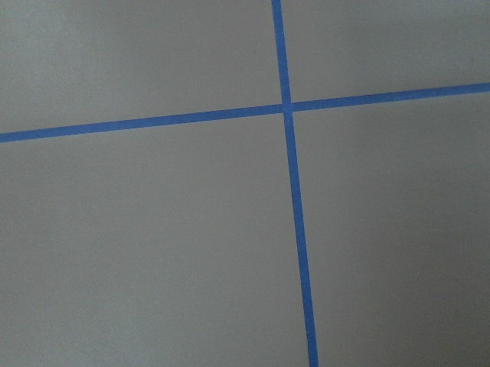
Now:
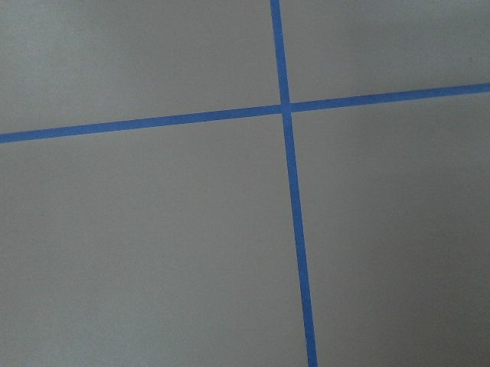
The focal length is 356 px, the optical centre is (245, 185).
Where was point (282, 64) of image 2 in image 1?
[284, 64]
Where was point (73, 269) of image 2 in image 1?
[74, 268]
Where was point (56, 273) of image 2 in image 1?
[57, 272]
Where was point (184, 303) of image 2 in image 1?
[185, 302]
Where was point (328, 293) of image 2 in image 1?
[329, 293]
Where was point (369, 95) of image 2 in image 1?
[370, 95]
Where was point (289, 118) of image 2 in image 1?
[290, 118]
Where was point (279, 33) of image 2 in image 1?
[280, 32]
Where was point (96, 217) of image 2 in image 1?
[96, 216]
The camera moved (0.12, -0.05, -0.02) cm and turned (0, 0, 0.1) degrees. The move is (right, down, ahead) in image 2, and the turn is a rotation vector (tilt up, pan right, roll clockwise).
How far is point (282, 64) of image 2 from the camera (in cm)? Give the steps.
Same point in image 1: (284, 64)
Lens distortion: small
With the camera's turn undone = (284, 64) rotated by (0, 0, -0.1) degrees = (284, 64)
Parallax in x = 284 - 282 = 2 px, too small to triangulate
Depth by eye ~ 38.8 cm
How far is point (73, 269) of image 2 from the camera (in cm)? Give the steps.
Same point in image 1: (74, 268)
Lens distortion: small
With the camera's turn undone = (74, 268) rotated by (0, 0, -0.1) degrees = (74, 268)
Parallax in x = 74 - 73 = 1 px, too small to triangulate
Depth by eye ~ 39.1 cm
